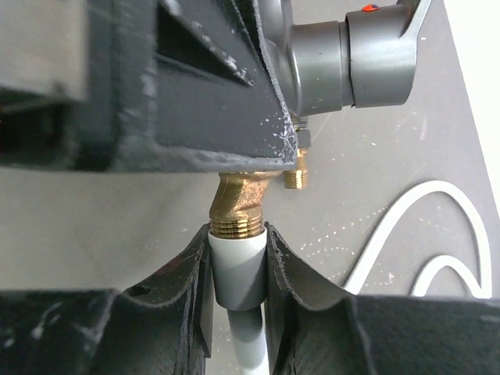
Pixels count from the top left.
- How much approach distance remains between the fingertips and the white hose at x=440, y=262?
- 11.8 centimetres
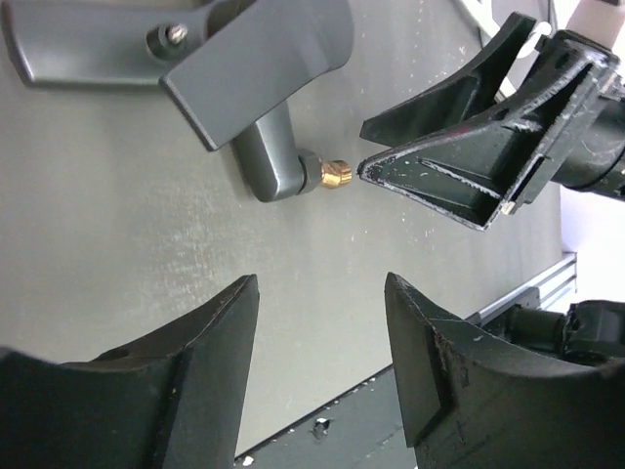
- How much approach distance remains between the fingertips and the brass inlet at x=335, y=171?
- 12.3 centimetres
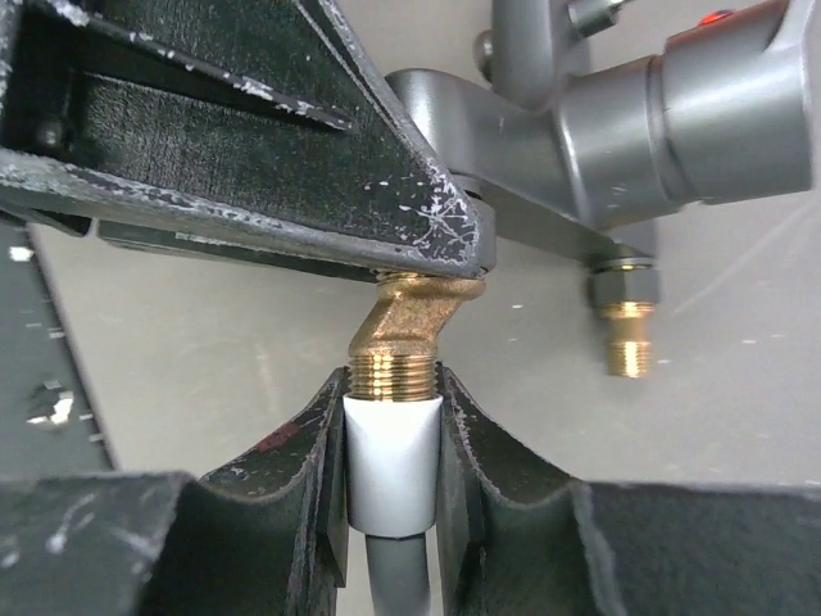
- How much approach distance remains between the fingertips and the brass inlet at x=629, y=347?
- 5.0 centimetres
